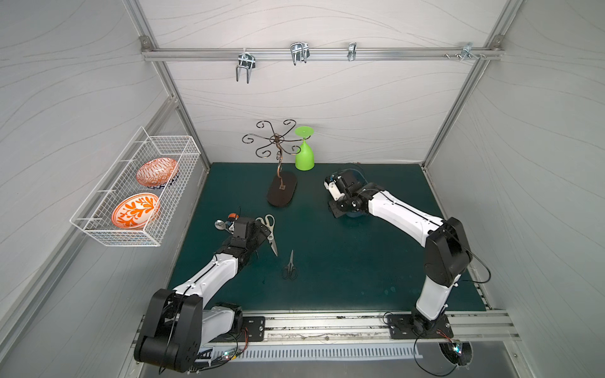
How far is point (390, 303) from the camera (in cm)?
83.0
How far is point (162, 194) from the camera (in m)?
0.609
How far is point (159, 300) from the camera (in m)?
0.429
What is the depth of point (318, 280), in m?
0.862
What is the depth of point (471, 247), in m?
0.954
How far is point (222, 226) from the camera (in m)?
0.978
